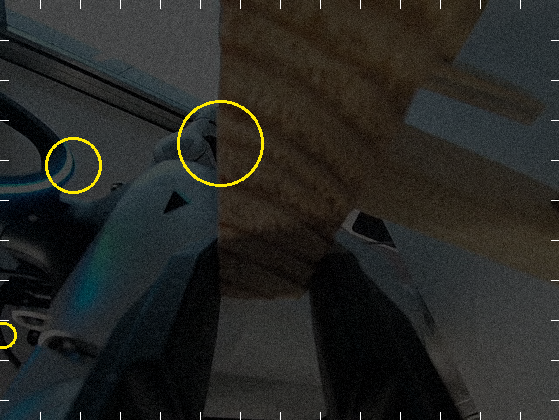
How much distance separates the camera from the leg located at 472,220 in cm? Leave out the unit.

10.0

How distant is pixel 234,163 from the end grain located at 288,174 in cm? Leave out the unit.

1.4

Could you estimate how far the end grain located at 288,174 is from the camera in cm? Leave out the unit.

6.6

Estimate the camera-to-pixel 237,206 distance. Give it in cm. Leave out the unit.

6.9

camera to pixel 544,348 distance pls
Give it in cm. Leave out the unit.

19.3

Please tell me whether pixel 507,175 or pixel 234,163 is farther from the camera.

pixel 507,175

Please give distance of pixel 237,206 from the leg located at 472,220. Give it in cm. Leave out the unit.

9.0

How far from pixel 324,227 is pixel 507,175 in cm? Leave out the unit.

9.7

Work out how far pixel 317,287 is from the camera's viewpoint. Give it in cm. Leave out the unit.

7.8

